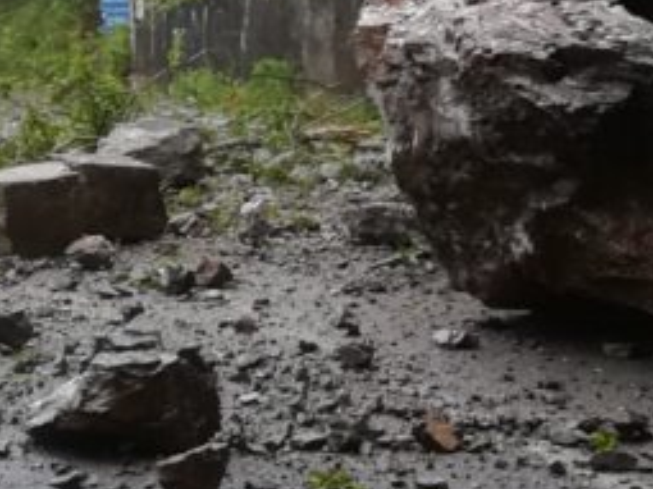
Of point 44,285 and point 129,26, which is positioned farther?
point 129,26

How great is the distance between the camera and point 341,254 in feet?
25.6

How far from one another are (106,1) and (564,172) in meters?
14.5

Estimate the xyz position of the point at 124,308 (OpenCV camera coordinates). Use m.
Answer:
(-0.83, 0.26, 6.75)

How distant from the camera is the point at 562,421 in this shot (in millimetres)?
5212

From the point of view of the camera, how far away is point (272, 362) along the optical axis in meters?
5.81

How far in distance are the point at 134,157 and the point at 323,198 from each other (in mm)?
1177

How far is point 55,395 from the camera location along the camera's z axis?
5.00 m

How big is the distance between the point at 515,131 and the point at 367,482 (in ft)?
5.64

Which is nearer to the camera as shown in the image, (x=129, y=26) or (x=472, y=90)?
(x=472, y=90)

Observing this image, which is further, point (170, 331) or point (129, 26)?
point (129, 26)

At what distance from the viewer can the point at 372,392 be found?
5.48 metres

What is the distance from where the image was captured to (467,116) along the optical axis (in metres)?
5.95

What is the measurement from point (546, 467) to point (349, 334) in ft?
5.24

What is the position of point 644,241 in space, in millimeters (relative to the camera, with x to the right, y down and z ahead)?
(1097, -10, 5735)

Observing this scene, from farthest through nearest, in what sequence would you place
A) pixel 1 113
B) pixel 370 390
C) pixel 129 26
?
pixel 129 26, pixel 1 113, pixel 370 390

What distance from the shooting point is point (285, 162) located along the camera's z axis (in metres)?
9.93

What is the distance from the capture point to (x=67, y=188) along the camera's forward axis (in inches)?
316

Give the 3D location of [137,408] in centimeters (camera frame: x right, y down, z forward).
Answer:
(-54, 47, 476)

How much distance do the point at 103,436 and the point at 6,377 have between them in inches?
38.5

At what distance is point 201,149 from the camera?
385 inches

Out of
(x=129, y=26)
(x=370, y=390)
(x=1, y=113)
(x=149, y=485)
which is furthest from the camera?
(x=129, y=26)

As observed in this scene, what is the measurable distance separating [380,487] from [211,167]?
5.65m
